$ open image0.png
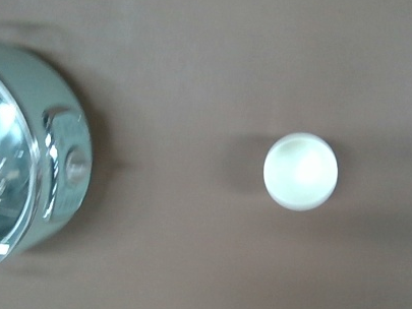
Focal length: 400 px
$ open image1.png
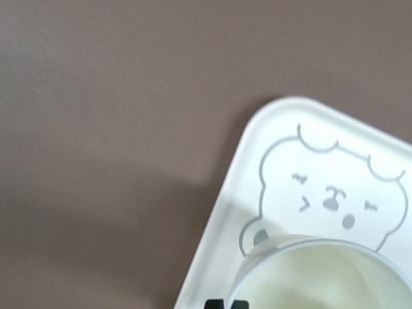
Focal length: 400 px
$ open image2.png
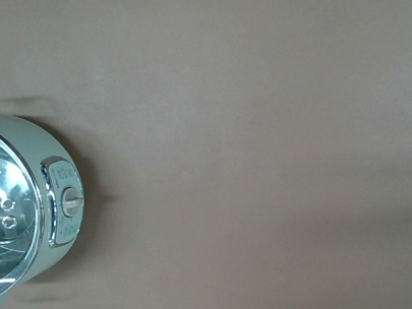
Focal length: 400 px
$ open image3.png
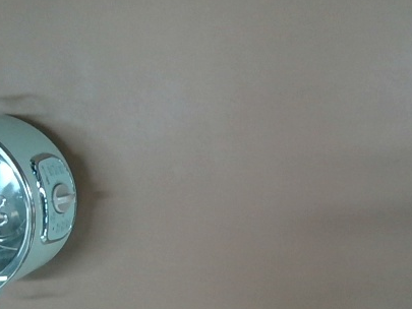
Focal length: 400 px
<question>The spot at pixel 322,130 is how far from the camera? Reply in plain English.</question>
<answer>Looks like 23.1 in.</answer>
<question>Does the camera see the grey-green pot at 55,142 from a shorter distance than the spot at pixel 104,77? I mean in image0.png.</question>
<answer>Yes</answer>
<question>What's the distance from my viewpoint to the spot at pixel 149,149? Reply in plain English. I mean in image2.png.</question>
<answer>24.4 in or so.</answer>
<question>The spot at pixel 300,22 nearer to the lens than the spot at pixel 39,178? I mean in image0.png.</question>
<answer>No</answer>
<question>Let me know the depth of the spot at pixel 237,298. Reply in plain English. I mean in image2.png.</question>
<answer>Roughly 24.2 in.</answer>
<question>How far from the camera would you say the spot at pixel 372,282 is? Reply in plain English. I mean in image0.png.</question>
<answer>Looks like 19.3 in.</answer>
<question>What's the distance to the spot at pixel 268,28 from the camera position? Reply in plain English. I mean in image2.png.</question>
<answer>Depth: 23.2 in.</answer>
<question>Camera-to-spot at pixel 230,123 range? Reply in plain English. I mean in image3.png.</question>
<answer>Its depth is about 23.8 in.</answer>
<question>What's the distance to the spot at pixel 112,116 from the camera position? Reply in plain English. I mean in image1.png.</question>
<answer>9.1 in, roughly.</answer>
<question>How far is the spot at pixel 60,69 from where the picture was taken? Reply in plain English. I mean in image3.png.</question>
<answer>24.9 in, roughly.</answer>
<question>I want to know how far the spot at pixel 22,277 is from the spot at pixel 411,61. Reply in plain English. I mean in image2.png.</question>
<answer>Best guess: 24.4 in.</answer>
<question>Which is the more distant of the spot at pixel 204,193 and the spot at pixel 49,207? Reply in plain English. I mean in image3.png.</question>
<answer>The spot at pixel 204,193.</answer>
